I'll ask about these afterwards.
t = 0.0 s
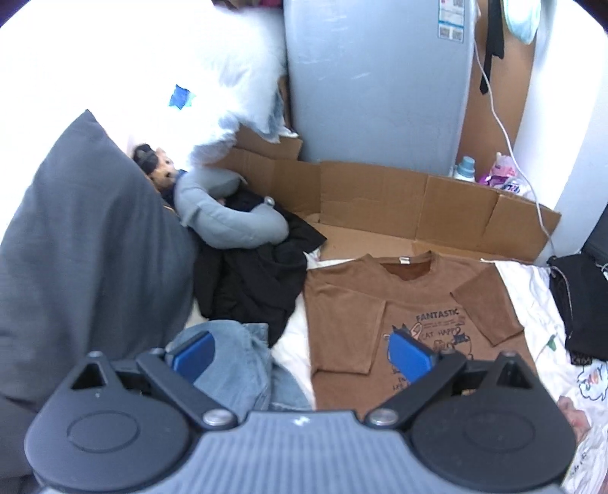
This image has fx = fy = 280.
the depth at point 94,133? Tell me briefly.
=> Estimated at 14.8 inches.
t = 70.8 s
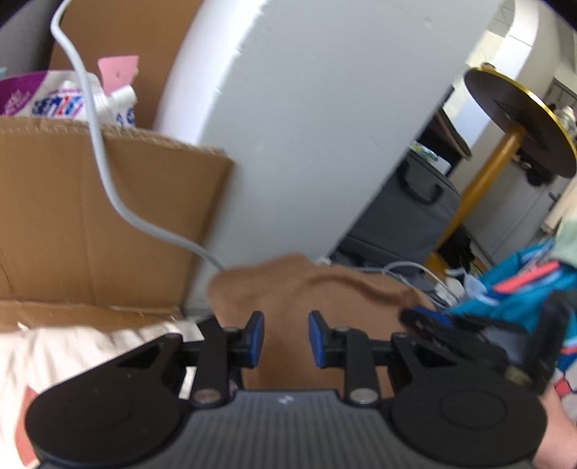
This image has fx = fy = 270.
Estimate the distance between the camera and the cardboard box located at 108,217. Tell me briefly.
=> It's about 7.3 inches away.
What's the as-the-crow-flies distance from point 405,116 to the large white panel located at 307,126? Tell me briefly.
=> 5.0 inches or so.
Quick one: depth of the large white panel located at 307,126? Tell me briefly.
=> I'd estimate 8.5 inches.
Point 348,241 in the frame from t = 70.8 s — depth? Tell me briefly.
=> It's roughly 24.3 inches from the lens.
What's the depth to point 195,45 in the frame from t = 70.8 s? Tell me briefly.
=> Roughly 9.7 inches from the viewpoint.
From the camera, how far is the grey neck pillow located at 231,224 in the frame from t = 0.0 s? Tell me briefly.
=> The depth is 22.7 inches.
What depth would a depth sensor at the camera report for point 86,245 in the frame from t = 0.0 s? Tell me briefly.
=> 14.0 inches or so.
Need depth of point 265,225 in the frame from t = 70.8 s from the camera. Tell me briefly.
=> It's 11.3 inches away.
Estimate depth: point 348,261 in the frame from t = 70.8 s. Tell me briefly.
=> I'd estimate 24.2 inches.
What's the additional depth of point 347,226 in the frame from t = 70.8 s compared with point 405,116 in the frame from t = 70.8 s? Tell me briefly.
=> Depth difference is 4.3 inches.
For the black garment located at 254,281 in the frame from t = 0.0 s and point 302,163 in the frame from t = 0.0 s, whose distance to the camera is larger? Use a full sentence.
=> I'd go with point 302,163 in the frame from t = 0.0 s.
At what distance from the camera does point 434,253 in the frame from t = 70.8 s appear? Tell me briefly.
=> Approximately 40.3 inches.
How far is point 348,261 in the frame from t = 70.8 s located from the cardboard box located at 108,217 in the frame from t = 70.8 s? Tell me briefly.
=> Looks like 20.6 inches.
